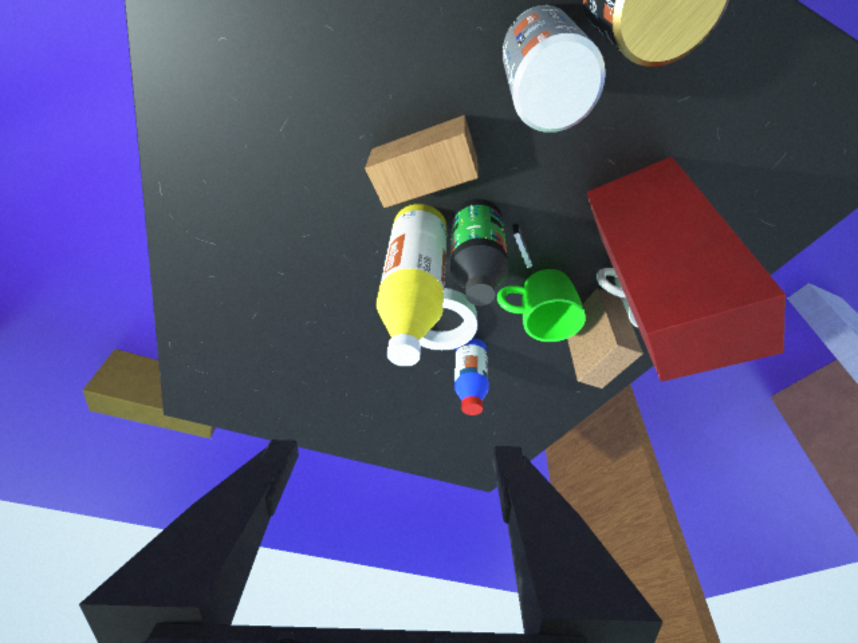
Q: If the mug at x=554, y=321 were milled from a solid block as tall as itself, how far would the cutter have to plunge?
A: 67 millimeters
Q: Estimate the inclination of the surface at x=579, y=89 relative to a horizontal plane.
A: 0 degrees
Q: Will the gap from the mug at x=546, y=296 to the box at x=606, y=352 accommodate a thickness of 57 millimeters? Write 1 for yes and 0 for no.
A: 0
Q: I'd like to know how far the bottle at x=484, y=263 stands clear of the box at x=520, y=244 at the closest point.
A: 13 millimeters
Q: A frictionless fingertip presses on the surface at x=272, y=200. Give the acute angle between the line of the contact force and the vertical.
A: 0 degrees
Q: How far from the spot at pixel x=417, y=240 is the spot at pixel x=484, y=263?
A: 80 millimeters
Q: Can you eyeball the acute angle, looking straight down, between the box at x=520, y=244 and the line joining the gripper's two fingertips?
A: 63 degrees
